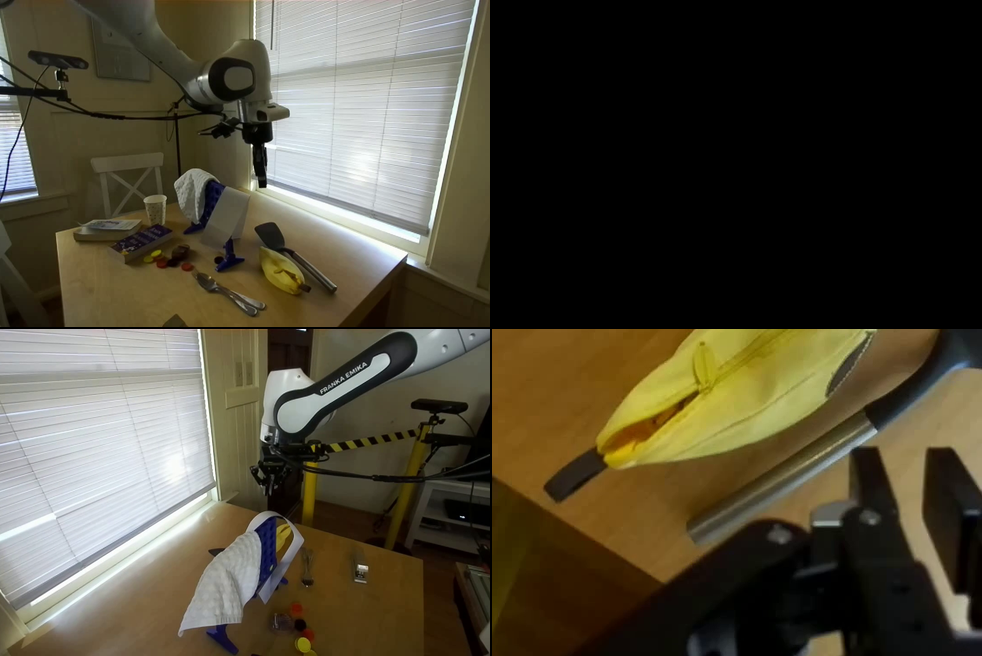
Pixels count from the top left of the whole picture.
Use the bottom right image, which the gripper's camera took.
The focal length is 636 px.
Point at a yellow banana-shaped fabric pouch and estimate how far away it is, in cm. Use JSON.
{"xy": [746, 374], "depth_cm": 37.6}
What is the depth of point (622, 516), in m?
0.472
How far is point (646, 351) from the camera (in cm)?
41.6
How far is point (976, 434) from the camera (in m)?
0.470
